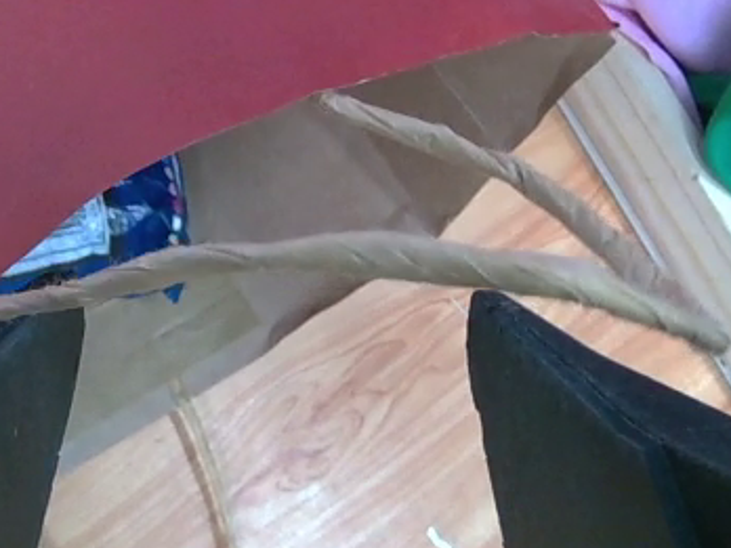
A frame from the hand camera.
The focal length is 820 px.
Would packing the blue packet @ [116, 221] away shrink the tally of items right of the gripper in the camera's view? no
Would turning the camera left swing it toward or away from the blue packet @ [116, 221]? toward
